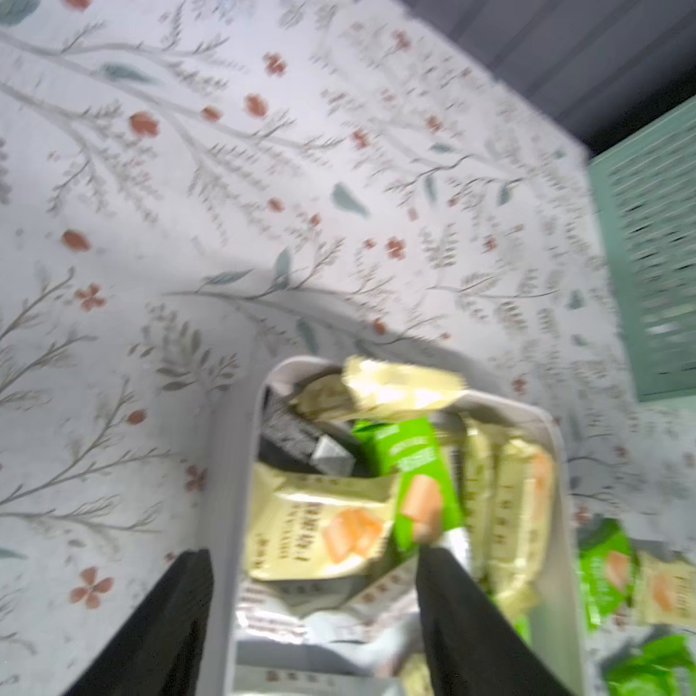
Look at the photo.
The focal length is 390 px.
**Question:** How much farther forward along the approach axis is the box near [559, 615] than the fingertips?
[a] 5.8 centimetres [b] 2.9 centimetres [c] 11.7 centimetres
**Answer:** [a] 5.8 centimetres

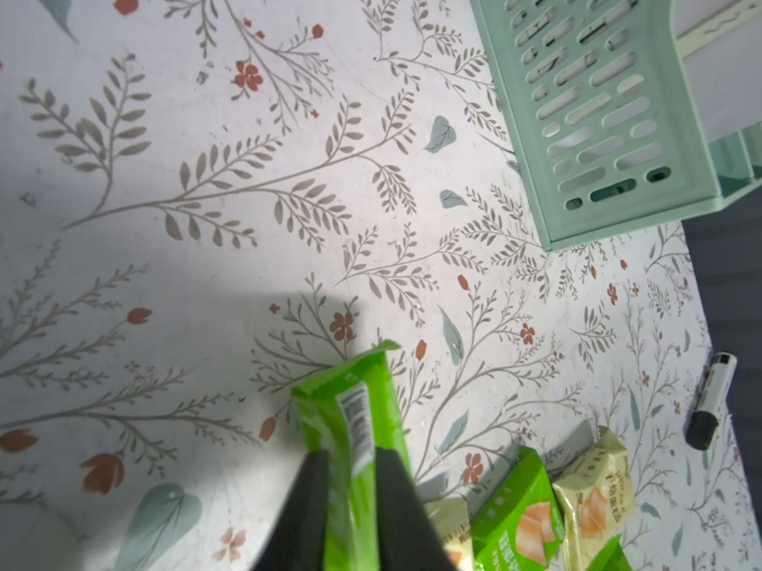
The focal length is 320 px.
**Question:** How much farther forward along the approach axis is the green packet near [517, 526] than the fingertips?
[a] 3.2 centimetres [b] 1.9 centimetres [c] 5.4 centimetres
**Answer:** [a] 3.2 centimetres

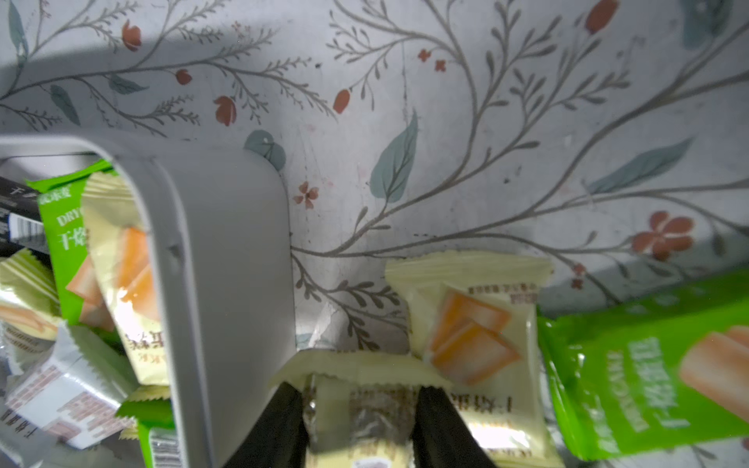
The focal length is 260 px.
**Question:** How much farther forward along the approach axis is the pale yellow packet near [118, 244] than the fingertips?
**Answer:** 1.1 centimetres

